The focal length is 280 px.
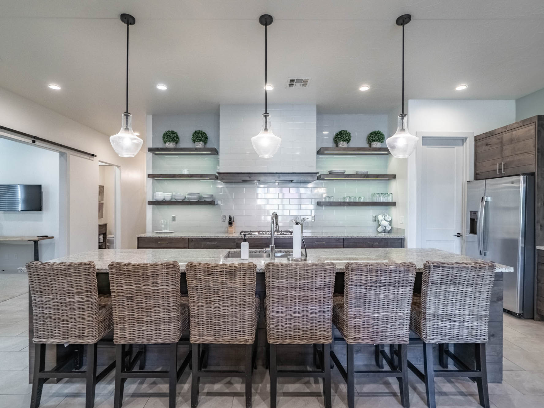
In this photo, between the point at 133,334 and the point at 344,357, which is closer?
the point at 133,334

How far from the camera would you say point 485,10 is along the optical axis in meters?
2.21

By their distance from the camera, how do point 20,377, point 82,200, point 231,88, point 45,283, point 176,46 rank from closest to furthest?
point 45,283, point 20,377, point 176,46, point 231,88, point 82,200

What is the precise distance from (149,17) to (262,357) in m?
2.86

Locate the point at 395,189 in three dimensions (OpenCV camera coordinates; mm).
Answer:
(1940, -235, 4517)

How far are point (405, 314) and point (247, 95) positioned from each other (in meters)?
3.21

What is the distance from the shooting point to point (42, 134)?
13.7 feet

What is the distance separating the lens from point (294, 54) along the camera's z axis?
9.16 feet

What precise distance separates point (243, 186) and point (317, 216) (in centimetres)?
132

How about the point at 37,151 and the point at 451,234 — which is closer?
the point at 451,234

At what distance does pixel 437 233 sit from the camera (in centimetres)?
412

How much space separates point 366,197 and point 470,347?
290cm

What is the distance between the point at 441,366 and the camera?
2.24 metres

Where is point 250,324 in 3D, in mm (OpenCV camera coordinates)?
(-138, 758, 1779)

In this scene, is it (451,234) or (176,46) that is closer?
(176,46)

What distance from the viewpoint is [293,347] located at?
7.33 ft

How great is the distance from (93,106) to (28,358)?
3431 millimetres

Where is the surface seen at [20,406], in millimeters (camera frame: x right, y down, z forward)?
(-1631, 1313, 1809)

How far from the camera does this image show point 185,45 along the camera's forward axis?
2.63 metres

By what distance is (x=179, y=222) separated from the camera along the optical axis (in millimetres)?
4714

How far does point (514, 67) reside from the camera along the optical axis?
3.09m

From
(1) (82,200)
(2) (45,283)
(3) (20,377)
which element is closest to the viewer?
(2) (45,283)

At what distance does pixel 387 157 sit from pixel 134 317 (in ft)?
14.2
